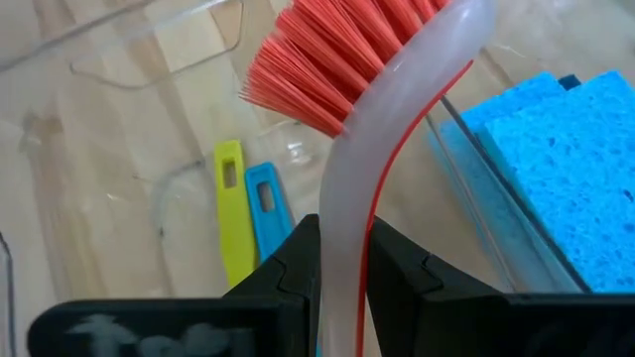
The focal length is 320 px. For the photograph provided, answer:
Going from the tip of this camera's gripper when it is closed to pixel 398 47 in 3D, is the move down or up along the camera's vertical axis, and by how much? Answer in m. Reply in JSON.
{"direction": "up", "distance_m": 0.058}

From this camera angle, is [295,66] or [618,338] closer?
[618,338]

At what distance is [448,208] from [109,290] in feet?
0.708

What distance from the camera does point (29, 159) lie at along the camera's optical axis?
0.241 metres

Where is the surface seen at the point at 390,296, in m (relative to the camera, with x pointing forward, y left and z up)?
(0.075, -0.017, -0.027)

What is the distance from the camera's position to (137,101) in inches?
9.32

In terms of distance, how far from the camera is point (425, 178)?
0.189m

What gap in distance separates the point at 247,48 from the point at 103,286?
0.615ft

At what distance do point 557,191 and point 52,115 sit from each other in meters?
0.330

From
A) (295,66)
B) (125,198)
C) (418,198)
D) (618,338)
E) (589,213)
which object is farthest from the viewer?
(125,198)

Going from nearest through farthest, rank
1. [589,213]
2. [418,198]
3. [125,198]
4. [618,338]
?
[618,338]
[589,213]
[418,198]
[125,198]

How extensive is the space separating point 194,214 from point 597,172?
208 millimetres

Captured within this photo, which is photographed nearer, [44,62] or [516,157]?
[516,157]

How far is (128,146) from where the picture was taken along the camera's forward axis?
22.7 centimetres

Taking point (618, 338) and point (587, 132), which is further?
point (587, 132)

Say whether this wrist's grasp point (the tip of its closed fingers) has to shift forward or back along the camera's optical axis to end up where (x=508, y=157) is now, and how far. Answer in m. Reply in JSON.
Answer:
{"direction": "forward", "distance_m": 0.023}

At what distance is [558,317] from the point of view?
36 millimetres

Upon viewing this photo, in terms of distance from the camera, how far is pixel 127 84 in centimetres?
24.3

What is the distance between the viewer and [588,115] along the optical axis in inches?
5.19

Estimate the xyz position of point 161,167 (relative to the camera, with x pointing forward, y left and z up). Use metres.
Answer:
(0.217, 0.106, 0.007)

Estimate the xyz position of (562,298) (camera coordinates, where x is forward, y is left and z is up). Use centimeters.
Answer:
(3.5, -2.7, -1.3)

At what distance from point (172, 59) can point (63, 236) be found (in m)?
0.146

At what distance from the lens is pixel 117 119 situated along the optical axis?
0.236 metres

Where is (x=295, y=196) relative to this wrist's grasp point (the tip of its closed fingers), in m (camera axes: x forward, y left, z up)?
(0.090, 0.024, 0.007)

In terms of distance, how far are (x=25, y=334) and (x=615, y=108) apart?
1.130ft

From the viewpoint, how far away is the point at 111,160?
0.745 feet

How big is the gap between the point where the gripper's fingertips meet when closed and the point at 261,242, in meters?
0.091
